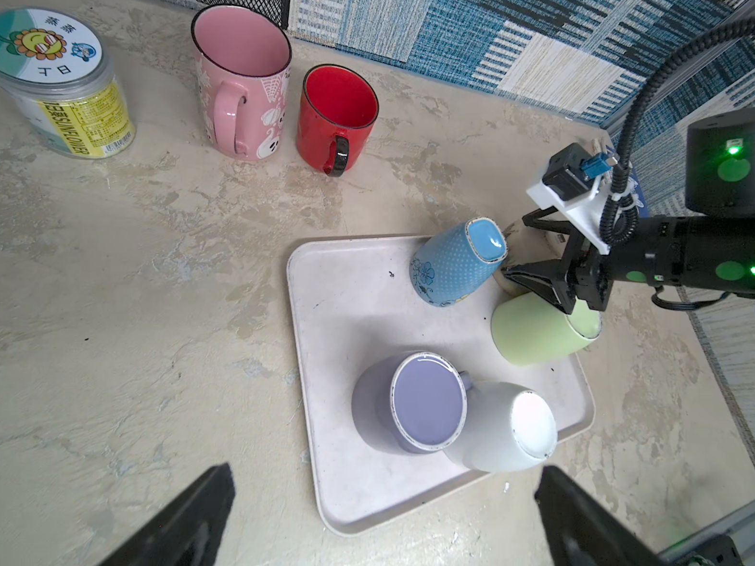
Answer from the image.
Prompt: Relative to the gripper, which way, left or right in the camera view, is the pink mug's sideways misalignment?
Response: Left

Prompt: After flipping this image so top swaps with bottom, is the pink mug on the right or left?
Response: Left

